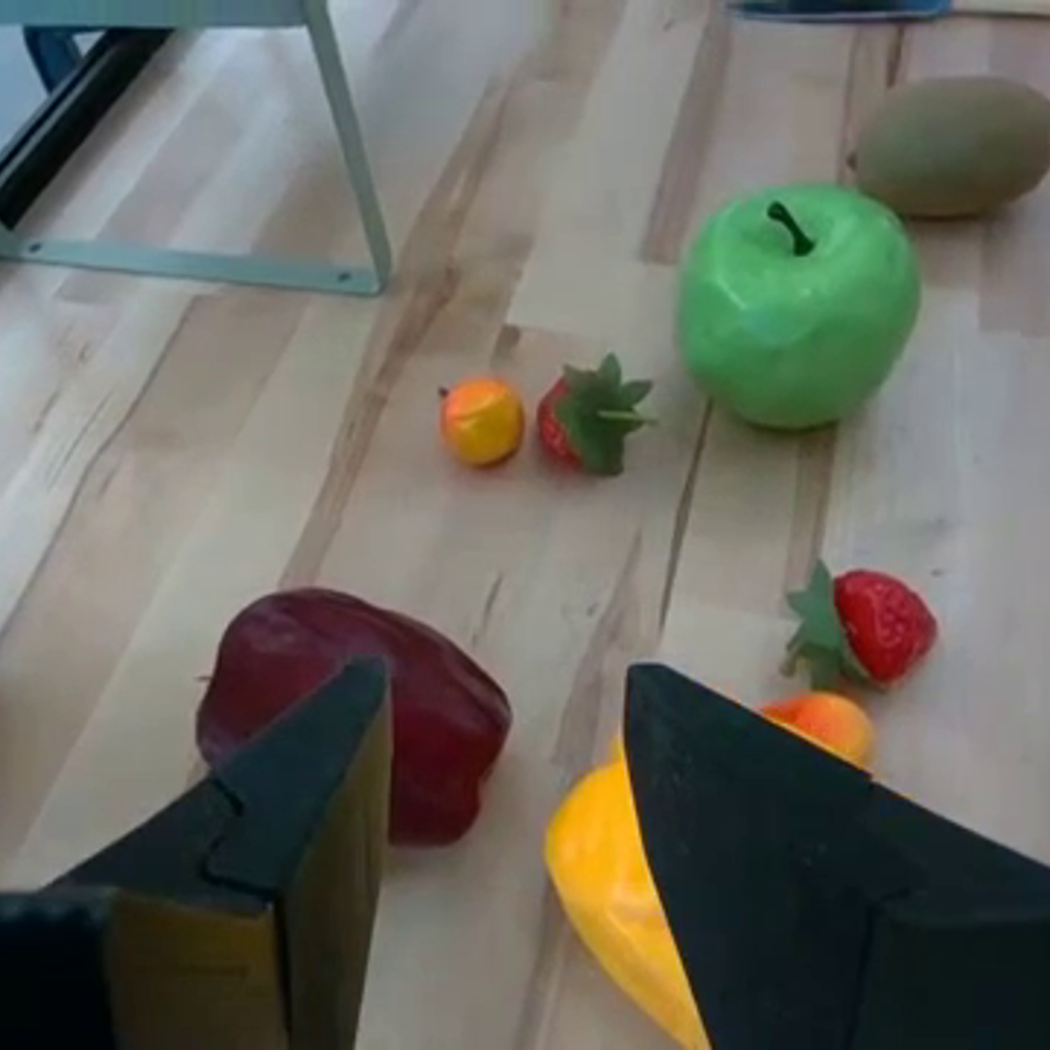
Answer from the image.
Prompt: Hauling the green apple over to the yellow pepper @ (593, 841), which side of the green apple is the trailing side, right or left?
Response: right

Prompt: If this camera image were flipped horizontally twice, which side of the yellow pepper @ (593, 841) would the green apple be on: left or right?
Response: right

